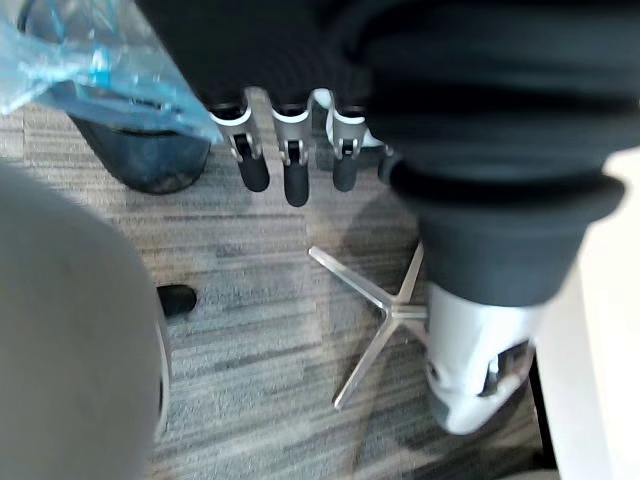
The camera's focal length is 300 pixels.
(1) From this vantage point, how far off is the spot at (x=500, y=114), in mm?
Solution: approx. 45 millimeters
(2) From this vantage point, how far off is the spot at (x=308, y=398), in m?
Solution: approx. 0.595 meters
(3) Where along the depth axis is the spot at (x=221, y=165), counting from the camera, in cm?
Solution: approx. 60.5 centimeters
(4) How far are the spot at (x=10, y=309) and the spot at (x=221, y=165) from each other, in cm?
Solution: approx. 52.4 centimeters
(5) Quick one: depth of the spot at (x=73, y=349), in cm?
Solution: approx. 14.2 centimeters
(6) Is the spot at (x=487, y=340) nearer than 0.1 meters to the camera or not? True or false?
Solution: true
